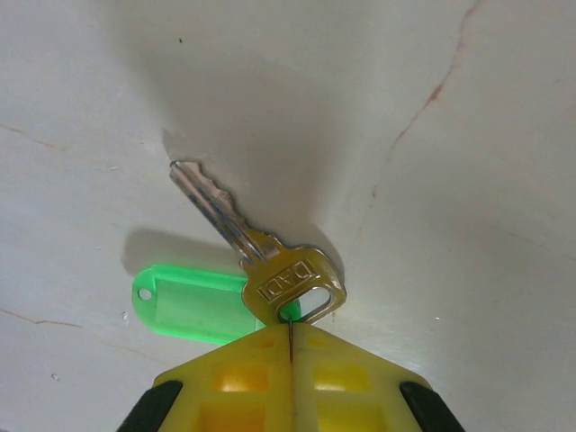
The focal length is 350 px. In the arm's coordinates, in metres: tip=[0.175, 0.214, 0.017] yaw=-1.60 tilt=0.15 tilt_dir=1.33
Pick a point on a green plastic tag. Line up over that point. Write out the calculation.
Green plastic tag: pixel (181, 301)
Going straight down, the gripper lands at: (293, 328)
Error right in the picture ≈ -0.031 m
Error up in the picture ≈ 0.006 m
Picture right, in the arm's axes = (cos(yaw), sin(yaw)) = (cos(-1.60), sin(-1.60)) = (-0.029, -1.000)
Picture up, in the arm's axes = (-sin(yaw), cos(yaw)) = (1.000, -0.029)
Move = error right × picture right + error up × picture up = -0.031 × (-0.029, -1.000) + 0.006 × (1.000, -0.029) = (0.007, 0.031) m
New position = tip + move = (0.175, 0.214) + (0.007, 0.031) = (0.182, 0.245) m
Length of the move = √(0.007² + 0.031²) = 0.032 m
Already lined up (within 0.02 m)? 0.032 ≥ 0.02, so no
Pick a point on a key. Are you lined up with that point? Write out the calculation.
Key: pixel (283, 272)
Going straight down, the gripper lands at: (293, 328)
Error right in the picture ≈ -0.002 m
Error up in the picture ≈ 0.021 m
Picture right, in the arm's axes = (cos(yaw), sin(yaw)) = (cos(-1.60), sin(-1.60)) = (-0.029, -1.000)
Picture up, in the arm's axes = (-sin(yaw), cos(yaw)) = (1.000, -0.029)
Move = error right × picture right + error up × picture up = -0.002 × (-0.029, -1.000) + 0.021 × (1.000, -0.029) = (0.021, 0.001) m
New position = tip + move = (0.175, 0.214) + (0.021, 0.001) = (0.196, 0.215) m
Length of the move = √(0.021² + 0.001²) = 0.021 m
Lined up (within 0.02 m)? 0.021 ≥ 0.02, so no
